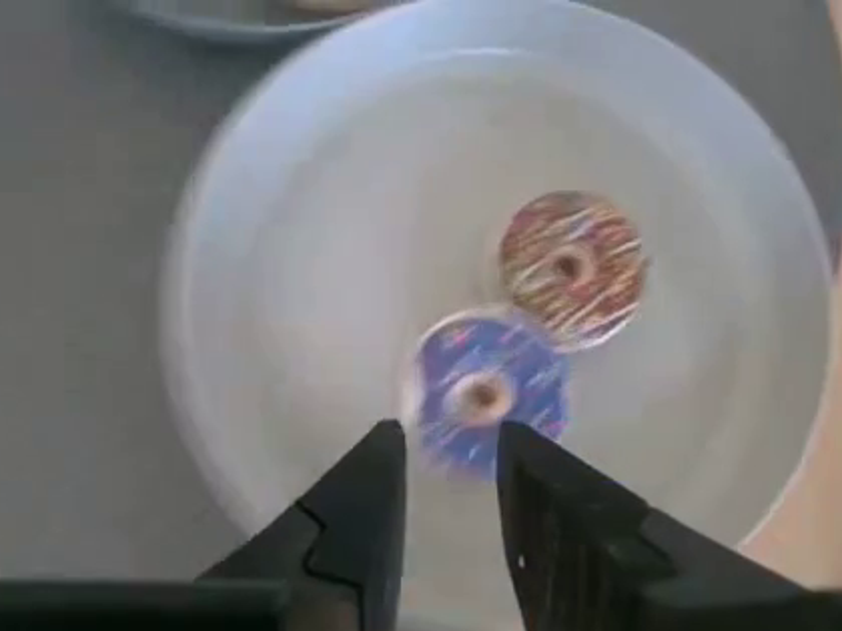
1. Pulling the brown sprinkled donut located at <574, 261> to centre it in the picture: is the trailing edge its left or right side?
right
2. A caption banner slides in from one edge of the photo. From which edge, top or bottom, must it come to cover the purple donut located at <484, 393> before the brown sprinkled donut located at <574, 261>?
bottom
